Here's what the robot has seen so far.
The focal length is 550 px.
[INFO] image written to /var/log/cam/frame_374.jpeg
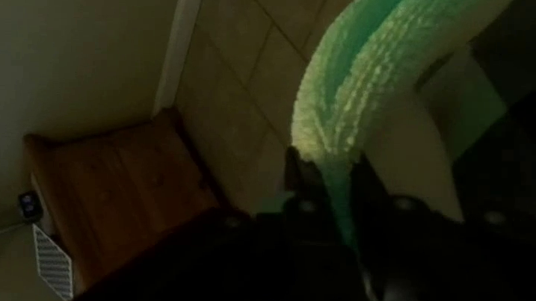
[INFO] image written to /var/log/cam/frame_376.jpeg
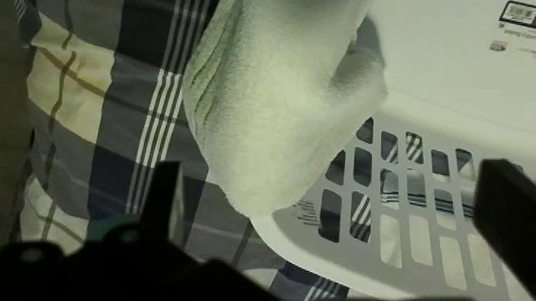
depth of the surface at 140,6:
61 centimeters
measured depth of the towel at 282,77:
38 centimeters
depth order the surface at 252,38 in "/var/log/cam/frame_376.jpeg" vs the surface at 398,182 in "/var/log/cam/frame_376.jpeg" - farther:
the surface at 398,182 in "/var/log/cam/frame_376.jpeg"
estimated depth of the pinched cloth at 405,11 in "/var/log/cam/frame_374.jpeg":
17 centimeters
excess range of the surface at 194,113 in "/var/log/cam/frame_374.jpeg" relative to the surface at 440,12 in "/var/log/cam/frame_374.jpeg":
221 centimeters
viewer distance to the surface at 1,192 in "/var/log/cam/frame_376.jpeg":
185 centimeters
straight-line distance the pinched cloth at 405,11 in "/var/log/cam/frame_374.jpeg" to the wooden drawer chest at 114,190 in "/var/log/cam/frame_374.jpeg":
217 centimeters
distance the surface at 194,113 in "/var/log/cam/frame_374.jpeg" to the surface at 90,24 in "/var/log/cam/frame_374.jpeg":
64 centimeters
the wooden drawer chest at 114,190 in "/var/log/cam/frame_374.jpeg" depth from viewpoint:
223 centimeters
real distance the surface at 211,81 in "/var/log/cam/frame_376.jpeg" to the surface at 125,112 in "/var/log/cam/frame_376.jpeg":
31 centimeters
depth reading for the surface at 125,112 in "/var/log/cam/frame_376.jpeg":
71 centimeters
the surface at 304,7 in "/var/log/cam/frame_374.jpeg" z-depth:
158 centimeters
